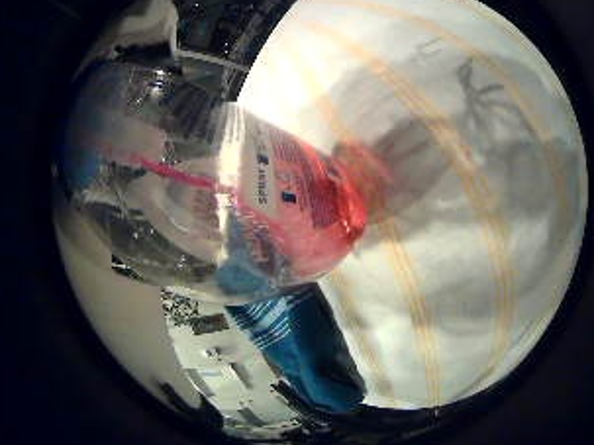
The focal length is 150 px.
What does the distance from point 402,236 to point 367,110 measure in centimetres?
10.5

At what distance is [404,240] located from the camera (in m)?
0.088

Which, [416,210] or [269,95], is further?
[269,95]

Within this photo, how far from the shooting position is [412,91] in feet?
0.184

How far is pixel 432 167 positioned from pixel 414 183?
16mm

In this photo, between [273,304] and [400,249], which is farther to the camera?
[273,304]

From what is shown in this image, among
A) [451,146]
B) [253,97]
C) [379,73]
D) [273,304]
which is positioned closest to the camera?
[451,146]

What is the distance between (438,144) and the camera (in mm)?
57

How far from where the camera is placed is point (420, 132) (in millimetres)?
63

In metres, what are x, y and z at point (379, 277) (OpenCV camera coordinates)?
(0.063, 0.048, 0.108)

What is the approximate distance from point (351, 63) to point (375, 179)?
0.128 m

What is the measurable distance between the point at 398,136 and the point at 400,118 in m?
0.014

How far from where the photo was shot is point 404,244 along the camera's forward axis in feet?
0.290

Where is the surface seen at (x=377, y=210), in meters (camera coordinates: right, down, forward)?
(0.060, -0.007, 0.102)

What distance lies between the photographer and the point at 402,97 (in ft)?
0.209

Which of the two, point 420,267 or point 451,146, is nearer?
point 451,146

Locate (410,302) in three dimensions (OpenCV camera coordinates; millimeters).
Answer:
(80, 67, 88)

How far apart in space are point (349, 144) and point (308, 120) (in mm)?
73

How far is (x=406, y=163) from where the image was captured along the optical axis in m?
0.077

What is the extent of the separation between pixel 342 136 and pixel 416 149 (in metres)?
0.069

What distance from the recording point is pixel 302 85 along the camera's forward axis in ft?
0.492

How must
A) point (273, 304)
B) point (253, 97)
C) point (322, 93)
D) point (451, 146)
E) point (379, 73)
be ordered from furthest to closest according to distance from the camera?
point (253, 97)
point (273, 304)
point (322, 93)
point (379, 73)
point (451, 146)

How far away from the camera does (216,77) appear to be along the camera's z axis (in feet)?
5.525
